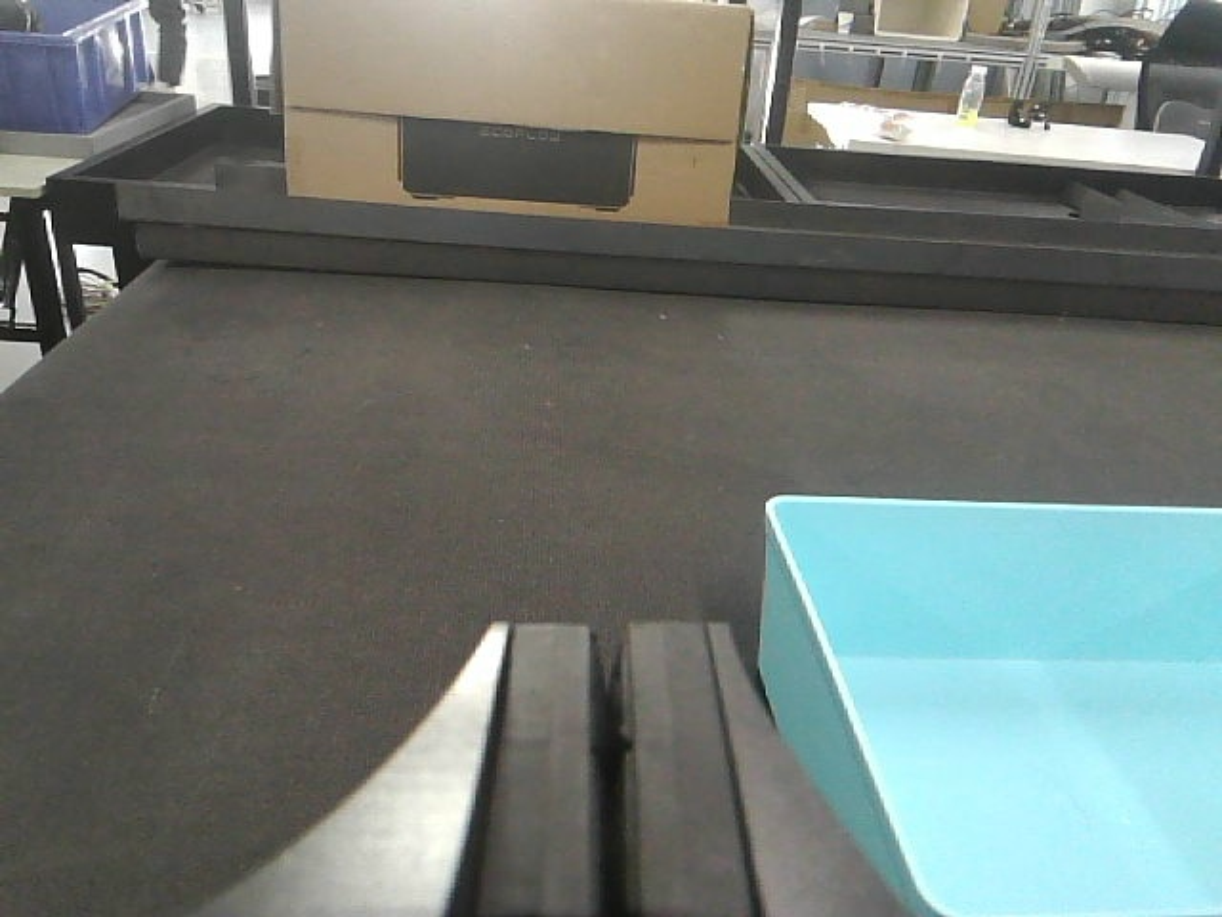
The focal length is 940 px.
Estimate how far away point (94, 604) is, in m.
0.515
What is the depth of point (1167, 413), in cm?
83.8
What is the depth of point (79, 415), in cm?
69.5
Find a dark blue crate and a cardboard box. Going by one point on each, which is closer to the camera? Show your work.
Dark blue crate: pixel (67, 67), depth ≈ 128.2 cm
Cardboard box: pixel (510, 106), depth ≈ 93.7 cm
Compare the depths: 93.7 < 128.2
Answer: cardboard box
